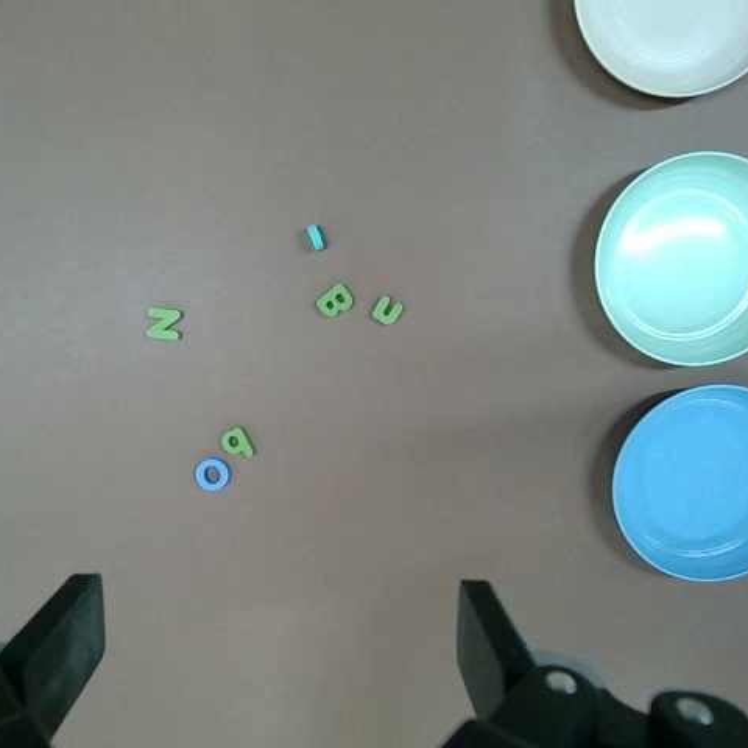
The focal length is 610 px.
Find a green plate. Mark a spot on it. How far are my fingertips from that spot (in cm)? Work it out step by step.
Where the fingertips would meet: at (281, 609), depth ≈ 16.4 cm
Green plate: at (700, 253), depth ≈ 58.3 cm
Ahead = object depth − fingertip depth = 58.3 − 16.4 = 41.9 cm
Right of the fingertips ≈ 38.1 cm
Down from the fingertips ≈ -18.6 cm
Straight-line distance = √(ahead² + right² + down²) = √(41.9² + 38.1² + (-18.6)²) = 59.6 cm
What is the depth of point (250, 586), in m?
0.623
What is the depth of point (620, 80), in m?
0.558
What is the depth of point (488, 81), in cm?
57.2
